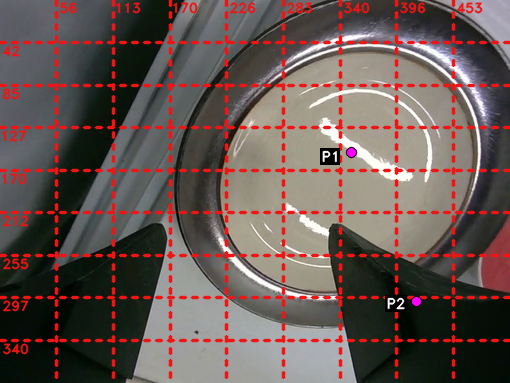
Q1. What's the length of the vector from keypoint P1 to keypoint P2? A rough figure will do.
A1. 162 millimetres

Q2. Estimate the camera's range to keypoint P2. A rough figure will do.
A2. 69 millimetres

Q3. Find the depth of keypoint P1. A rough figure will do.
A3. 218 millimetres

